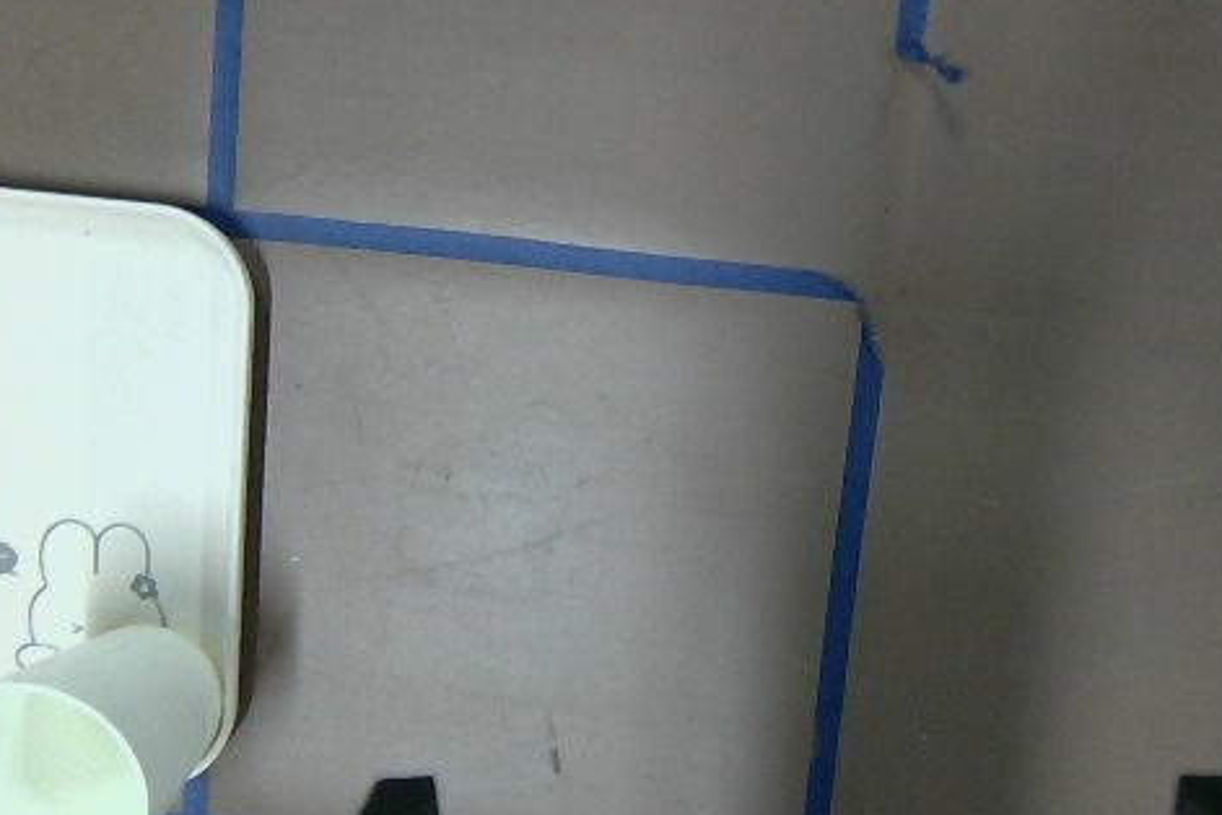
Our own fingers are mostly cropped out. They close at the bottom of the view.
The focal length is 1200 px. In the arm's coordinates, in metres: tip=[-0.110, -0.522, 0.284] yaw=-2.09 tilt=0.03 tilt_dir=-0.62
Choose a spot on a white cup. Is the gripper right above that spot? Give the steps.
White cup: at (40, 779)
Going straight down, the gripper lands at: (762, 459)
Offset right in the picture ≈ -0.264 m
Offset up in the picture ≈ -0.107 m
Picture right, in the arm's axes = (cos(yaw), sin(yaw)) = (cos(-2.09), sin(-2.09)) = (-0.496, -0.868)
Picture up, in the arm's axes = (-sin(yaw), cos(yaw)) = (0.868, -0.496)
Move = offset right · picture right + offset up · picture up = -0.264 · (-0.496, -0.868) + (-0.107) · (0.868, -0.496) = (0.038, 0.282) m
New position = tip + move = (-0.110, -0.522) + (0.038, 0.282) = (-0.072, -0.240) m
Distance to move = √(0.038² + 0.282²) = 0.285 m
Lined up (within 0.02 m)? 0.285 ≥ 0.02, so no
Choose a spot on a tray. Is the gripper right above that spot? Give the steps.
Tray: at (71, 336)
Going straight down, the gripper lands at: (762, 459)
Offset right in the picture ≈ -0.253 m
Offset up in the picture ≈ 0.052 m
Picture right, in the arm's axes = (cos(yaw), sin(yaw)) = (cos(-2.09), sin(-2.09)) = (-0.496, -0.868)
Picture up, in the arm's axes = (-sin(yaw), cos(yaw)) = (0.868, -0.496)
Move = offset right · picture right + offset up · picture up = -0.253 · (-0.496, -0.868) + 0.052 · (0.868, -0.496) = (0.171, 0.194) m
New position = tip + move = (-0.110, -0.522) + (0.171, 0.194) = (0.061, -0.328) m
Distance to move = √(0.171² + 0.194²) = 0.259 m
Lined up (within 0.02 m)? 0.259 ≥ 0.02, so no
